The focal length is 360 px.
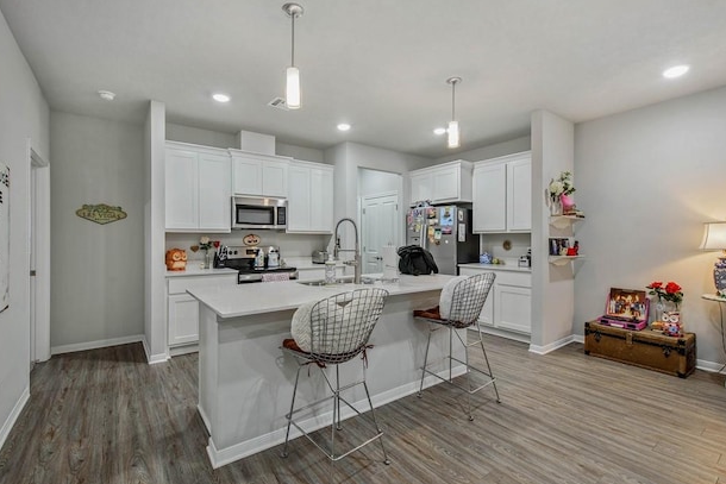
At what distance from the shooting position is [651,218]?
393cm

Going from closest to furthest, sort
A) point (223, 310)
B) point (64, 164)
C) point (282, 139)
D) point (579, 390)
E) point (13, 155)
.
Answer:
1. point (223, 310)
2. point (13, 155)
3. point (579, 390)
4. point (64, 164)
5. point (282, 139)

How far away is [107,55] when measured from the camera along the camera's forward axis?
9.03 feet

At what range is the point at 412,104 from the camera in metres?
3.84

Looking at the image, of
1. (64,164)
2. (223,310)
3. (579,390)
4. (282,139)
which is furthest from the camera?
(282,139)

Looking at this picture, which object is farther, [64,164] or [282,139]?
[282,139]

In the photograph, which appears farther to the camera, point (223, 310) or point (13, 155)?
point (13, 155)

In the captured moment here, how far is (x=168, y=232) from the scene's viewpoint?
4260 mm

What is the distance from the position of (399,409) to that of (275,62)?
2.91m

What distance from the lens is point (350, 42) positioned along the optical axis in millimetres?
2614

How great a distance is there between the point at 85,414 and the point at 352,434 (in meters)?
2.00

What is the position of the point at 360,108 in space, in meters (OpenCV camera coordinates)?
(-0.04, -1.48, 3.97)

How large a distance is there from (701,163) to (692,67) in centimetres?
106

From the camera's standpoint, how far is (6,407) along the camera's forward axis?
91.1 inches

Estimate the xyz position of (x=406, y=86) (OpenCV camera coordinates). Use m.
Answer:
(0.41, -1.47, 3.39)

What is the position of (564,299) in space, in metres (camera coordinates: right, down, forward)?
(2.46, 0.70, 4.43)

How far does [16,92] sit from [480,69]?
3585mm

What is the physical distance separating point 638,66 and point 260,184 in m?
4.08

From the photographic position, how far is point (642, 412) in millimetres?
2734

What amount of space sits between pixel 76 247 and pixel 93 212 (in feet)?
1.47

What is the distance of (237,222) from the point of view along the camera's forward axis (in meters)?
4.53

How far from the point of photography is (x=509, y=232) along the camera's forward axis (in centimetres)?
490

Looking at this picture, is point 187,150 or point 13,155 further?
point 187,150
